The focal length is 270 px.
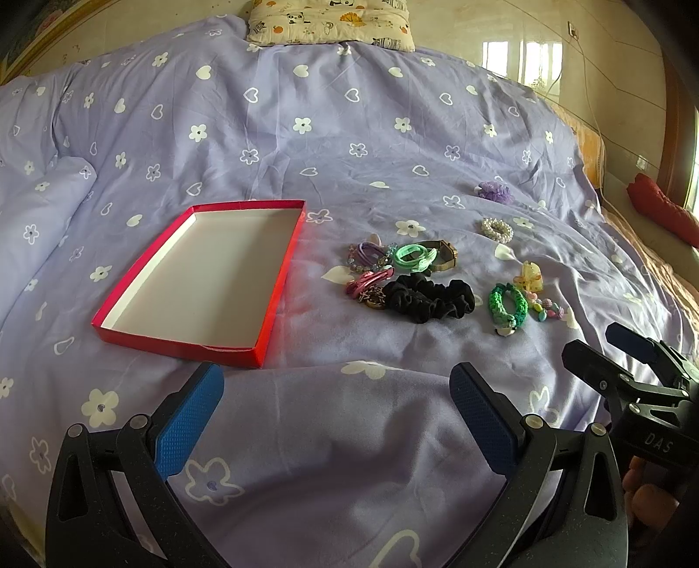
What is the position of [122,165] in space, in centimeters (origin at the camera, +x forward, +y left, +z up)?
(46.2, 53.7, 30.5)

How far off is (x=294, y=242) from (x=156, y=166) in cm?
44.7

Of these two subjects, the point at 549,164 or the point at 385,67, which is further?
the point at 549,164

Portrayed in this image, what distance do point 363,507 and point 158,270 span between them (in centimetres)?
36.5

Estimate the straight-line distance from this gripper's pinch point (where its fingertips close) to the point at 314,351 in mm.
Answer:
93

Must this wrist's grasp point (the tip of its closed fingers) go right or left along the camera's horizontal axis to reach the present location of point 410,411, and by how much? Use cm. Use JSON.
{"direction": "right", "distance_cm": 4.5}

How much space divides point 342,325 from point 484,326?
13.4cm

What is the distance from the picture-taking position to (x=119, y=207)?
0.436 meters

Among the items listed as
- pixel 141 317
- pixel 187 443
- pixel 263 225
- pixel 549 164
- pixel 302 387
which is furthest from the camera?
pixel 549 164

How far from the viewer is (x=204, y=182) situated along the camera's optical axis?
48.0cm

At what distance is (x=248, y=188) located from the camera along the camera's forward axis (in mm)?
485

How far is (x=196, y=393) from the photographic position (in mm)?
82

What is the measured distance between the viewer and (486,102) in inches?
21.29

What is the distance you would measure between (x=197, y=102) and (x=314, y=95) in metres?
0.274

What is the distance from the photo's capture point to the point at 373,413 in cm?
14.9

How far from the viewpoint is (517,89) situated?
21.77 inches

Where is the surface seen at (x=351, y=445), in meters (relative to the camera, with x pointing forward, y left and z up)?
(0.136, -0.008, -0.091)

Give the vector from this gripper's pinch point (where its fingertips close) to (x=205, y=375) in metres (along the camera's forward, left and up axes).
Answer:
(-0.040, 0.050, 0.001)

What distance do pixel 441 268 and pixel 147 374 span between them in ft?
1.090

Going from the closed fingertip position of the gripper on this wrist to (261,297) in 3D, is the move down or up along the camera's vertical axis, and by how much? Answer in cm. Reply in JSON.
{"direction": "up", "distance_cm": 2.4}

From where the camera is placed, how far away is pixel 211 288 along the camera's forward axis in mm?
293

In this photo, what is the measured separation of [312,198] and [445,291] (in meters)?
0.301

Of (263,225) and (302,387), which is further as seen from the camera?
(263,225)

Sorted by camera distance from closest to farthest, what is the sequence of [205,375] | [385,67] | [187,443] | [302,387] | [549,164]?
1. [187,443]
2. [205,375]
3. [302,387]
4. [385,67]
5. [549,164]

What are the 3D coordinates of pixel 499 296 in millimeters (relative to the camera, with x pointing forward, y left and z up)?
(246, -171, -9)

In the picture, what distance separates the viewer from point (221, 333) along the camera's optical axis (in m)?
0.242

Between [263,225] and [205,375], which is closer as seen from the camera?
[205,375]
